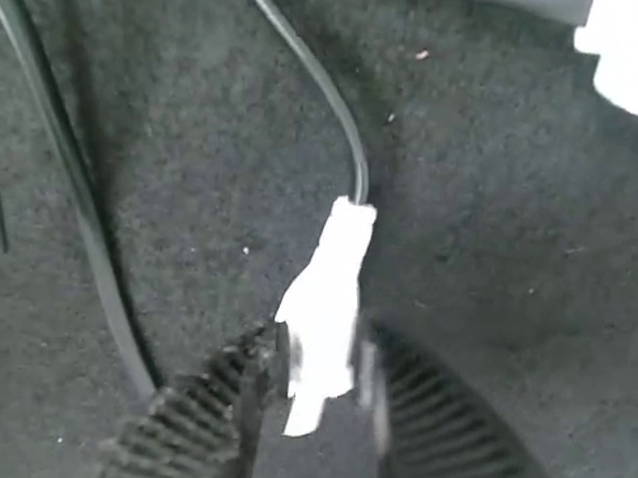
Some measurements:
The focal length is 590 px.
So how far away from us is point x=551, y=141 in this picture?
11.7 cm
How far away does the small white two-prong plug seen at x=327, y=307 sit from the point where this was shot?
12.3 cm
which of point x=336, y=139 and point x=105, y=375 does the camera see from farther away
point x=105, y=375
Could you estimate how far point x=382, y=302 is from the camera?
13.4 cm
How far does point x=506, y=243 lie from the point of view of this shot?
12.6 cm
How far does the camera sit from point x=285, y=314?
13.0 cm
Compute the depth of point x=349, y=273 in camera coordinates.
12.4 cm
